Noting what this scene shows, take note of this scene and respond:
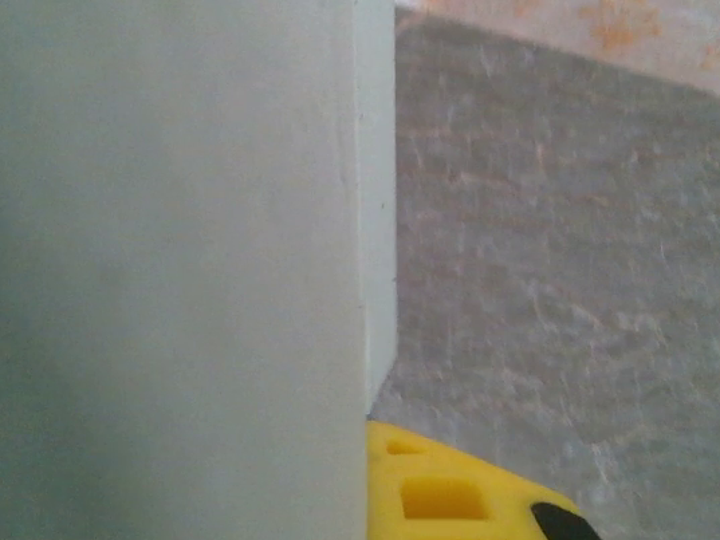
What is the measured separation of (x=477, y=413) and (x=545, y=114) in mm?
226

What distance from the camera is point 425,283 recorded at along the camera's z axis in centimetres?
32.0

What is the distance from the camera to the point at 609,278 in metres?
0.325

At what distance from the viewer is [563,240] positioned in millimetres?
336

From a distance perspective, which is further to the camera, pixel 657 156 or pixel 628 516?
pixel 657 156

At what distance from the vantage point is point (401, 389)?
291 mm

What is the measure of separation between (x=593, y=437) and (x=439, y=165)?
192 mm

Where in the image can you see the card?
(126, 265)

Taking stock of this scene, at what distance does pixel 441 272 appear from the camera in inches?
12.72

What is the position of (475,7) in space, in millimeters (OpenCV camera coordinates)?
(92, -210, 408)

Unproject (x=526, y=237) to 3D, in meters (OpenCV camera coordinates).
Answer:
(0.107, -0.021, 0.336)

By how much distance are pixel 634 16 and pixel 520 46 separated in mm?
82

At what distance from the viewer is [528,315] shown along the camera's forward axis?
0.313 meters

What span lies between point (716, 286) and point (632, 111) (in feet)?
0.469

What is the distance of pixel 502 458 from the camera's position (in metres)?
0.278

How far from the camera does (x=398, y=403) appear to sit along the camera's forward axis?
28.8 centimetres

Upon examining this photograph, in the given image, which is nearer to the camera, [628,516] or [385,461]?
[385,461]

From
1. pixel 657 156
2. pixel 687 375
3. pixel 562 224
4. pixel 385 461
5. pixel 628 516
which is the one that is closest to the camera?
pixel 385 461
